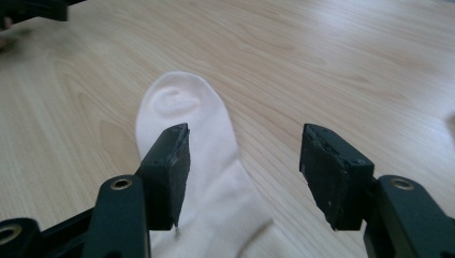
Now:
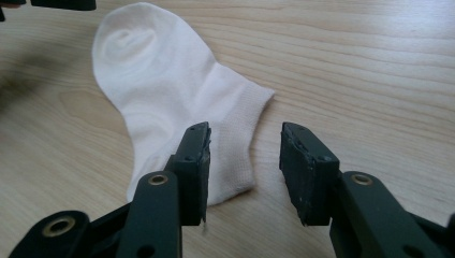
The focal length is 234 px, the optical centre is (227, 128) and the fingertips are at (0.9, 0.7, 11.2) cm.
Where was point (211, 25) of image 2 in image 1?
[248, 117]
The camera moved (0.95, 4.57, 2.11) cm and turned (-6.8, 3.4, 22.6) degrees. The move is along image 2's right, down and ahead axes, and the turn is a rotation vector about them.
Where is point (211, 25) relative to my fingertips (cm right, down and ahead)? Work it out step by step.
Same point in image 1: (248, 117)
Lens distortion: small
Corrected for the turn = (248, 117) rotated by (6.8, -3.4, -22.6) degrees = (223, 85)
Parallax in y = 85 - 25 = 60 px
Pixels from centre = 85 - 128 = -43 px
Depth = (focal length * move down - pixels from centre * move ahead) / parallax = (234 * 4.57 - (-43) * 2.11) / 60 = (1069.38 - (-90.73)) / 60 = 1160.11 / 60 = 19.3 cm
Right of the camera = (x - centre x) * depth / focal length = (211 - 227) * 19.3 / 234 = -1.3 cm
Down from the camera = (y - centre y) * depth / focal length = (25 - 128) * 19.3 / 234 = -8.5 cm
Offset = (right, down, depth) - fingertips = (-1.3, -8.5, 19.3) - (0.9, 0.7, 11.2) = (-2.2, -9.2, 8.1) cm
Would closing now pinch that exact spot? no
